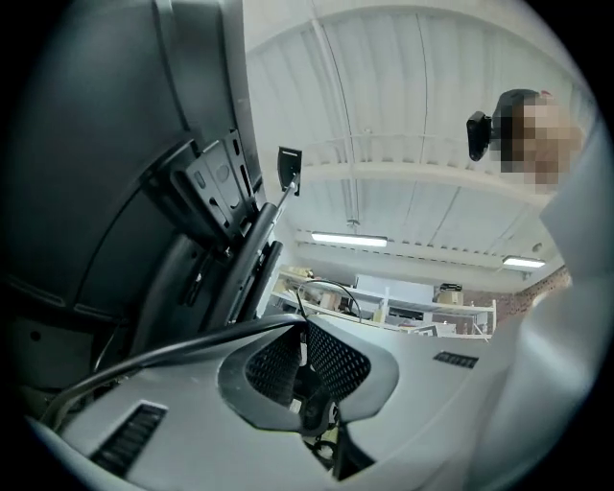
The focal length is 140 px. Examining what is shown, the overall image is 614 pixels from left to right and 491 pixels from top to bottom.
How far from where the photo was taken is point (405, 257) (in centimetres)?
279.5

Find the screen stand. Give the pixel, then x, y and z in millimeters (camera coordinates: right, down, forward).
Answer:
(249, 250), at (-127, 23, 323)

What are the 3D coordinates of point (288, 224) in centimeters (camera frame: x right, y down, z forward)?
(-37.9, -38.1, 335.6)

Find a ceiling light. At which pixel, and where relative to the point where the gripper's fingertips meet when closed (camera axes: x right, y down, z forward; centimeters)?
[347,237], offset (66.8, -11.2, 208.4)

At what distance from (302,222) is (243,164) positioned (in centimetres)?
290.8

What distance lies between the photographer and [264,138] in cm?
168.6

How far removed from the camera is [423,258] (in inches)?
102.26

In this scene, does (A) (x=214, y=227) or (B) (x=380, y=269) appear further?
(B) (x=380, y=269)

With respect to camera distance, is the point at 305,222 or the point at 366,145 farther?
the point at 305,222

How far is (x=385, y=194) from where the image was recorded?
1.783 m

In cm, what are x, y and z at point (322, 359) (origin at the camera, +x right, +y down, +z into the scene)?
(1.2, 7.8, 7.9)

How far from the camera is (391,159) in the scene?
1.382 m

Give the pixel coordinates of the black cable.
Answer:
(173, 351)

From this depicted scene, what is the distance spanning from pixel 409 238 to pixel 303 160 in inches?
88.65

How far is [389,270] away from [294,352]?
10.926ft

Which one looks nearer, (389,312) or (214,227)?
(214,227)

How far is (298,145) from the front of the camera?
165.6cm

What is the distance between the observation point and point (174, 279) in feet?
0.725

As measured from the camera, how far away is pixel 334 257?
3.395 metres

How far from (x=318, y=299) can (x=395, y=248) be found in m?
1.957
